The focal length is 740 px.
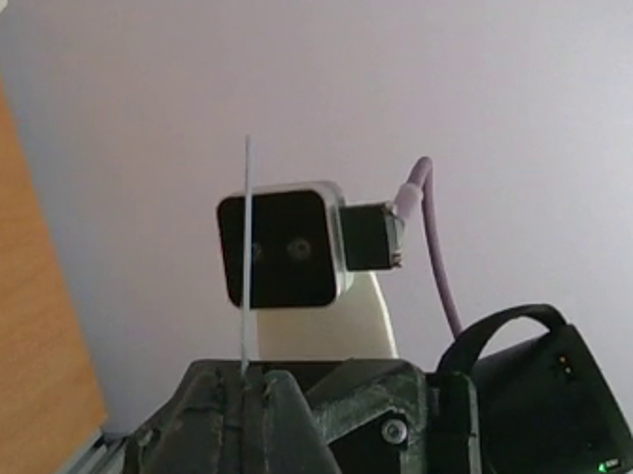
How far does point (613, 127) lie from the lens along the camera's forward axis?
702mm

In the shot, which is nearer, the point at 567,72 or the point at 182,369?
the point at 567,72

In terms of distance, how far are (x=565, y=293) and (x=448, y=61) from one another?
0.801 feet

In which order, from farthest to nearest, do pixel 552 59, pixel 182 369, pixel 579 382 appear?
pixel 182 369 → pixel 552 59 → pixel 579 382

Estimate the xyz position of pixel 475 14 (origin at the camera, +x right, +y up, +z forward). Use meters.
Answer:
(0.150, 0.211, 0.699)

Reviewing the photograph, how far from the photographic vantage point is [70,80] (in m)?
0.725

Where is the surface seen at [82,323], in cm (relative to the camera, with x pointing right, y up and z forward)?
(-24.0, -8.9, 75.2)

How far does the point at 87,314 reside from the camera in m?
0.751

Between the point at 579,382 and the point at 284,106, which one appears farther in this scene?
the point at 284,106

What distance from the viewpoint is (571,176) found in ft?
2.335

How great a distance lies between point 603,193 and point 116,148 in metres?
0.470

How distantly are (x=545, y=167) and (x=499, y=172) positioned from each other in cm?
4.1

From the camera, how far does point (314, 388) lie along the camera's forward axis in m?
0.216

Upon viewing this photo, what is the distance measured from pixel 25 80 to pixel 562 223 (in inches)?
21.54

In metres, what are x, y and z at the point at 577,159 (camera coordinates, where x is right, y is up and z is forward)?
(0.240, 0.074, 0.709)

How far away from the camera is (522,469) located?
0.297 m

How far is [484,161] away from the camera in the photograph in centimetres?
71.5

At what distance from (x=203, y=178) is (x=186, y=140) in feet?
0.137

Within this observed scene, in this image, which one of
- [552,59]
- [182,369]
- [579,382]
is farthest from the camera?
[182,369]

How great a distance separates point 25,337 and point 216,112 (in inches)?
10.97

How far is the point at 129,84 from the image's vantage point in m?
0.724

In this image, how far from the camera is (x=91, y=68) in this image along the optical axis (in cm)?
72.3
